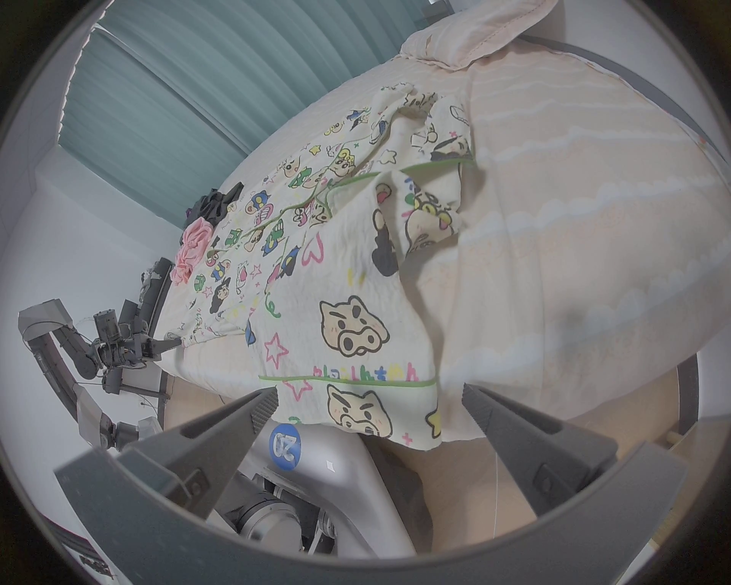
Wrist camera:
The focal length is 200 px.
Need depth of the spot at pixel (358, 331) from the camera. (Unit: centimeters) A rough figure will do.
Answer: The camera is 12 cm from the spot at pixel (358, 331).
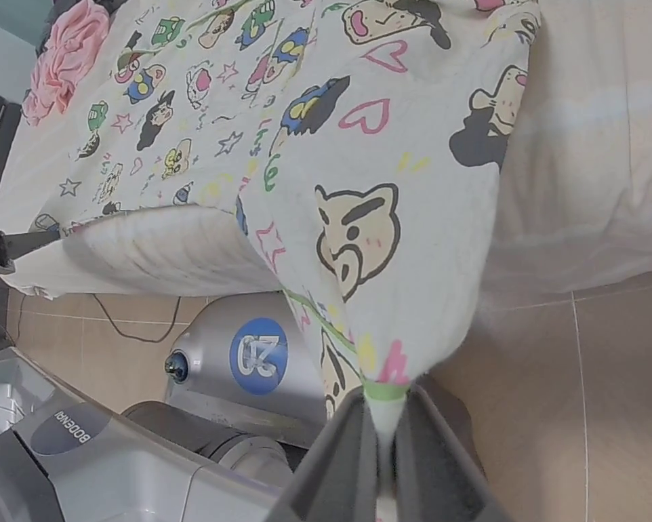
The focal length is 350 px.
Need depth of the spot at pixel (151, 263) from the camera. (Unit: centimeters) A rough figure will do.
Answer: The camera is 37 cm from the spot at pixel (151, 263).
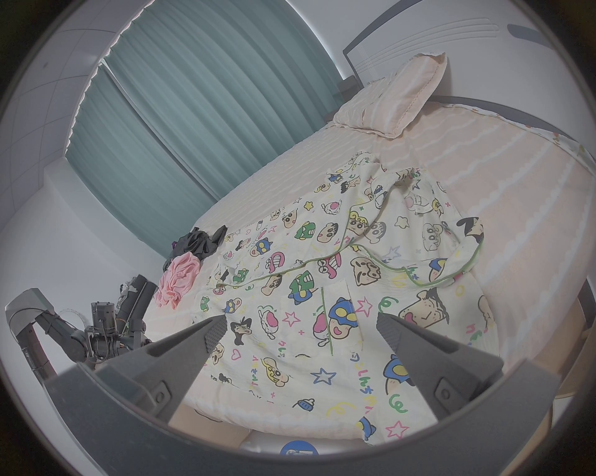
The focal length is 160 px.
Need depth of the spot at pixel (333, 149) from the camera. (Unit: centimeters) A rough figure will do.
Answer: The camera is 58 cm from the spot at pixel (333, 149).
